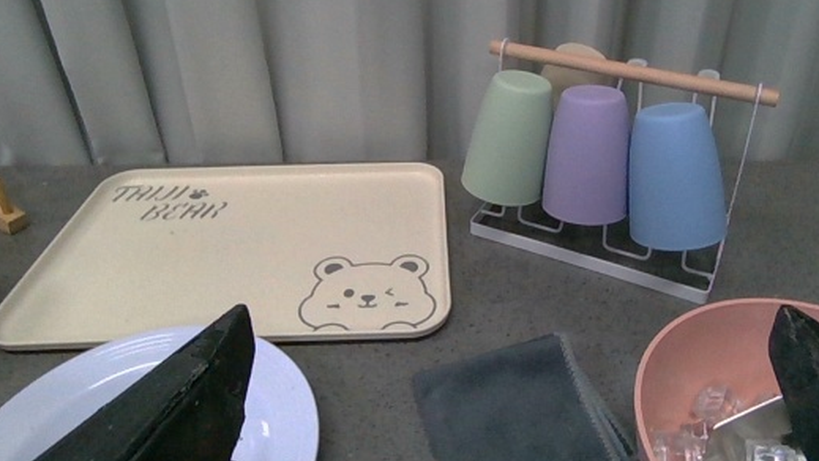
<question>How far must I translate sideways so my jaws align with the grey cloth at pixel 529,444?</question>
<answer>4.5 centimeters to the right</answer>
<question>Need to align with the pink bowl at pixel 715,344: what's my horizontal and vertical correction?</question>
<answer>16.3 centimeters to the right / 22.4 centimeters down</answer>
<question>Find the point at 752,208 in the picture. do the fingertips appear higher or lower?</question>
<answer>lower</answer>
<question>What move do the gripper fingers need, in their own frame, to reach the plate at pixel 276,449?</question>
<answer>11.5 centimeters to the left / 27.1 centimeters down / 17.7 centimeters forward</answer>
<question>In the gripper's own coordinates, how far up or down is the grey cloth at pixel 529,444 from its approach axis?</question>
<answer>28.8 centimeters down</answer>
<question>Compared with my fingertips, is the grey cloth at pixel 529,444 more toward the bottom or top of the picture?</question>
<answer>bottom</answer>
